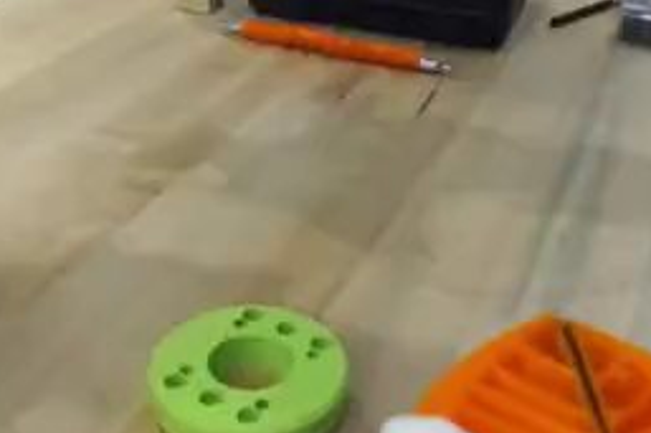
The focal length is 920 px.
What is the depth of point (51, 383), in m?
0.418
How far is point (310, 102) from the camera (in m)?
0.679
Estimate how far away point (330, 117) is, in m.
0.660
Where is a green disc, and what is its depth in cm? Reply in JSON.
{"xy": [252, 365], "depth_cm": 42.5}
